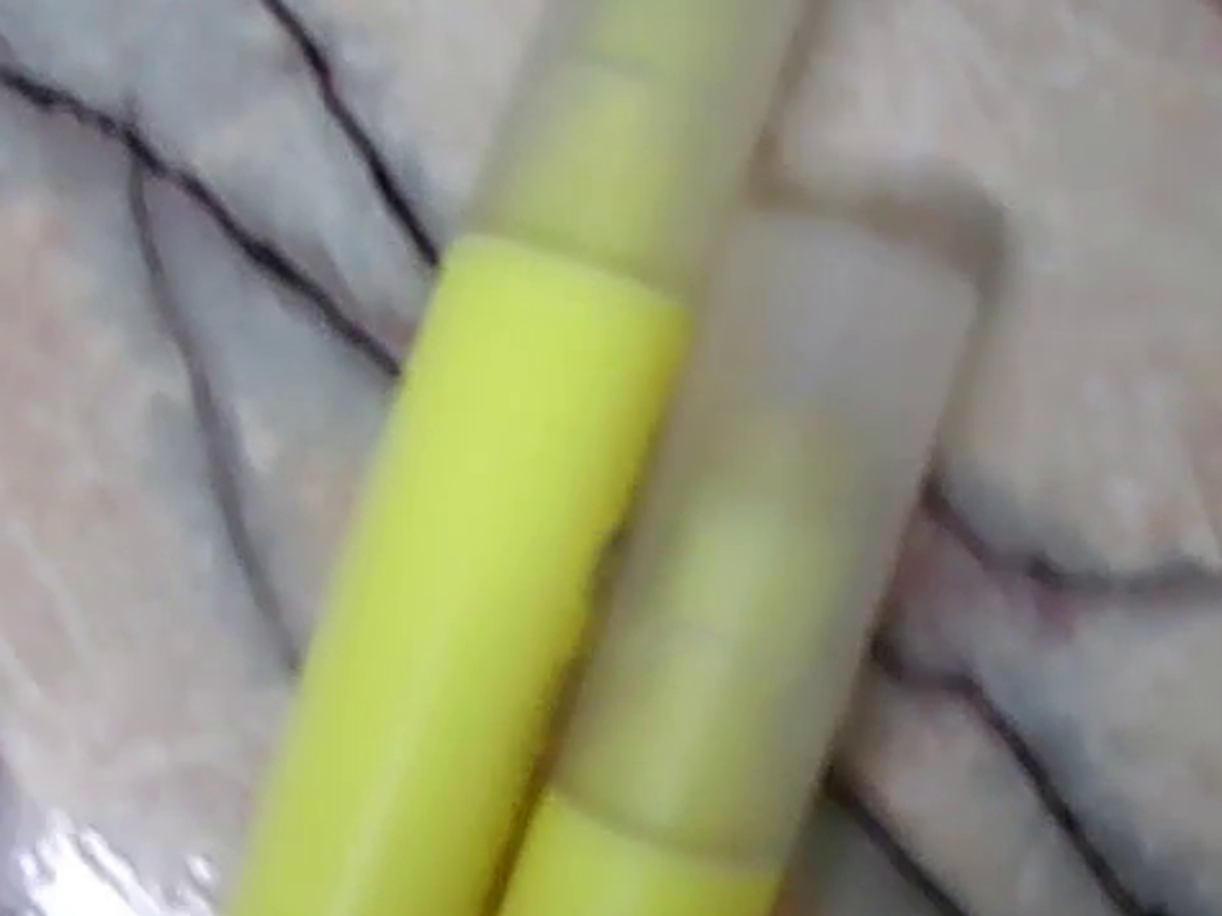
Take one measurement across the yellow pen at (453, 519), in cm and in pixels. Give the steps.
Actual size ≈ 1.4 cm
Edges: (364, 488), (595, 569)
Size in the image = √((595 − 364)² + (569 − 488)²) = 245 px
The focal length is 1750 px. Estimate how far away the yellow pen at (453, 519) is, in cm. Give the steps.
Distance from the camera = focal length × actual size / size in the image = 1750 × 1.4 / 245 = 10.0 cm
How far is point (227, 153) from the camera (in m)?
0.115
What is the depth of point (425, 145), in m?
0.112
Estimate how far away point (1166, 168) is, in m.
0.102
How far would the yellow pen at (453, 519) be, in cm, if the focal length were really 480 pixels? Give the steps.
Distance from the camera = focal length × actual size / size in the image = 480 × 1.4 / 245 = 2.7 cm
